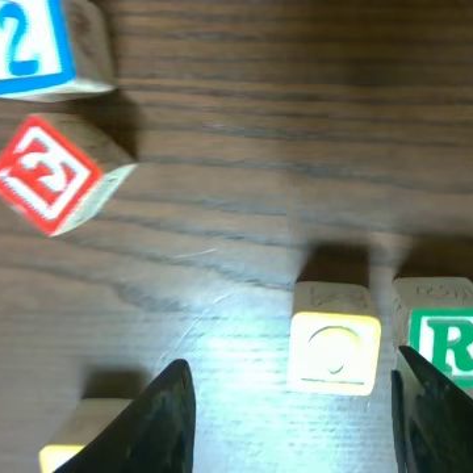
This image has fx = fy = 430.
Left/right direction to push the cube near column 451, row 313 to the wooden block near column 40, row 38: left.
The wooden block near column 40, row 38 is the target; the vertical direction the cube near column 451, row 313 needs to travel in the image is up.
